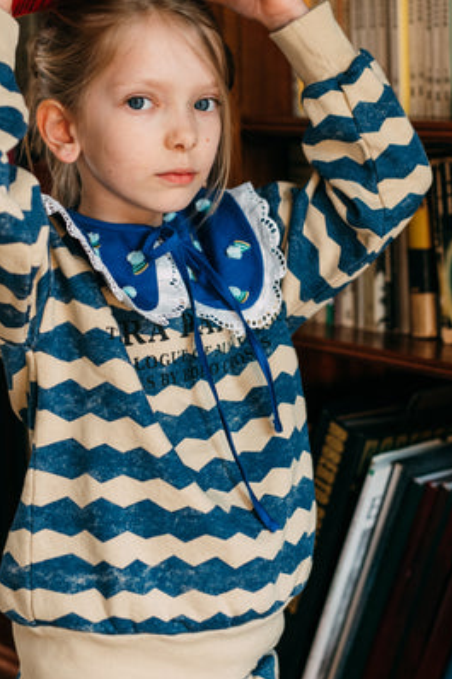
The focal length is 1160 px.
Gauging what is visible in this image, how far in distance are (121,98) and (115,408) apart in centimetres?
29

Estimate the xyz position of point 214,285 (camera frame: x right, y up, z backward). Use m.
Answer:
(-0.01, 0.05, -1.15)

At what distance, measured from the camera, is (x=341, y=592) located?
1.51m

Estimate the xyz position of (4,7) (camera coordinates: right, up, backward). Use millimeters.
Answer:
(-197, 295, -1013)

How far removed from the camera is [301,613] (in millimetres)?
1542

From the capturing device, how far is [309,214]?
1.23 m

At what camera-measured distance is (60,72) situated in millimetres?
1124

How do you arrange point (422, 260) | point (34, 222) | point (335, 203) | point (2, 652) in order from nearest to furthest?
point (34, 222), point (335, 203), point (422, 260), point (2, 652)

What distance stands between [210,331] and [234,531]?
0.19 metres

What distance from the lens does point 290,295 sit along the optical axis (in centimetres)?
124

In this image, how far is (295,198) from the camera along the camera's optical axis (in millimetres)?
1244

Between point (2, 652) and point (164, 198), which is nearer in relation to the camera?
point (164, 198)

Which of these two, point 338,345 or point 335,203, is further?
point 338,345

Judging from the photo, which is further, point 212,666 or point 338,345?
point 338,345

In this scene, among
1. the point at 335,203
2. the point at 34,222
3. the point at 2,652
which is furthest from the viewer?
the point at 2,652

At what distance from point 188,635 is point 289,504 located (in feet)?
0.53

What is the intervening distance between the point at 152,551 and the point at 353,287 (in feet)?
1.83

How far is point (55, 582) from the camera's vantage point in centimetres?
109

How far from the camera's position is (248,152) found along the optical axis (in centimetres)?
157

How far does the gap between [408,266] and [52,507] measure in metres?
0.59

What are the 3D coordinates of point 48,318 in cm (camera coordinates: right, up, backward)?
(-17, 2, -110)

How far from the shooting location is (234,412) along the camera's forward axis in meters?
1.14

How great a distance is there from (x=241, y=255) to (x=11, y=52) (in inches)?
12.6
